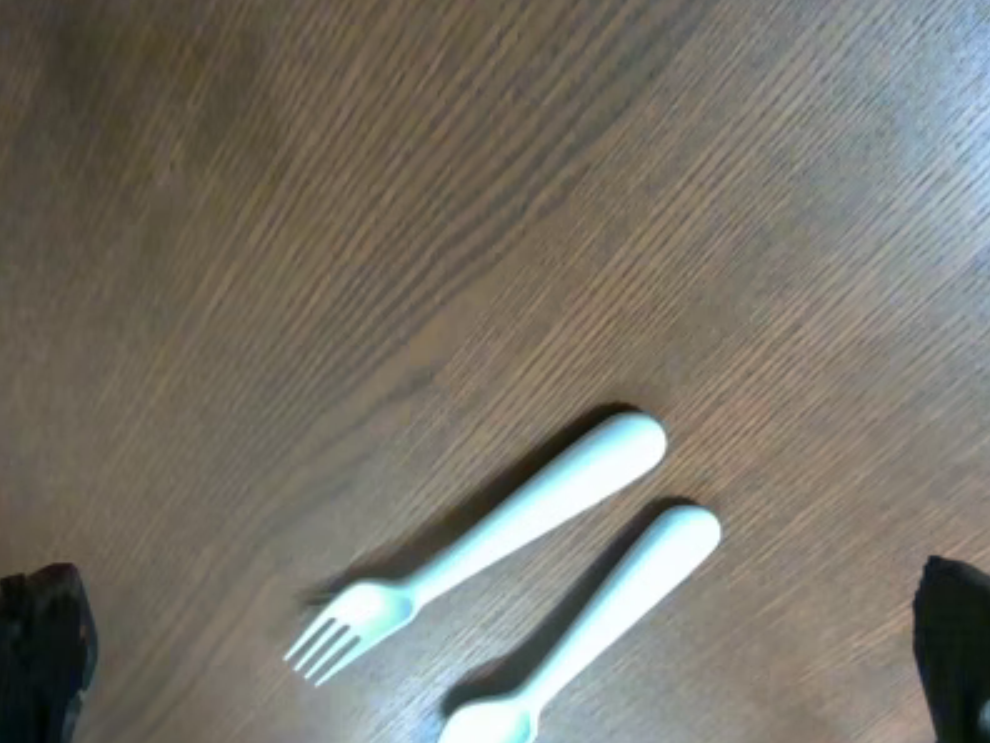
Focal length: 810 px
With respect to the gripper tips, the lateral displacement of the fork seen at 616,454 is 4.0 centimetres to the right.
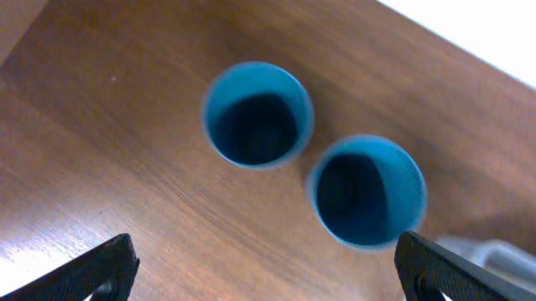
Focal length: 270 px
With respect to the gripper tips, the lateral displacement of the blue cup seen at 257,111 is 1.4 centimetres to the left.
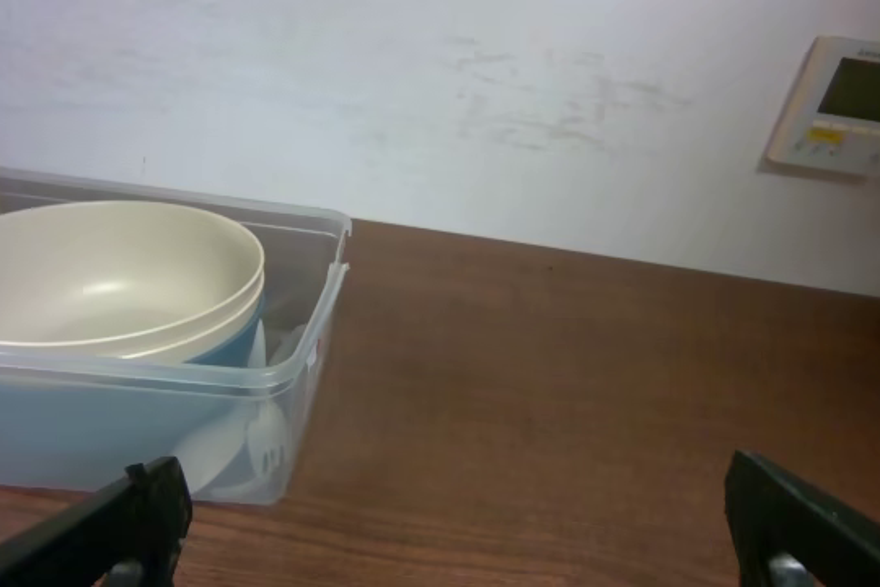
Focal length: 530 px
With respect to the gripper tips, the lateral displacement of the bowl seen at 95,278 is 23.4 centimetres to the left.
